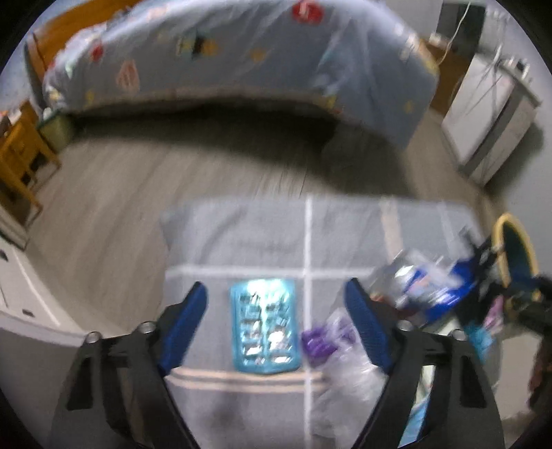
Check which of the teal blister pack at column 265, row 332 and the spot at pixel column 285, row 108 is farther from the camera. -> The spot at pixel column 285, row 108.
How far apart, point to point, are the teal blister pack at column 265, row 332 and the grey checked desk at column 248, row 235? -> Approx. 11.4 cm.
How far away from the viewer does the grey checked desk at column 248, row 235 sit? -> Approx. 25.3 cm.
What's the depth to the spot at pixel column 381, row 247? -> Approx. 25.4 cm.
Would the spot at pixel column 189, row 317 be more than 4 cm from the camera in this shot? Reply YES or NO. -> YES.
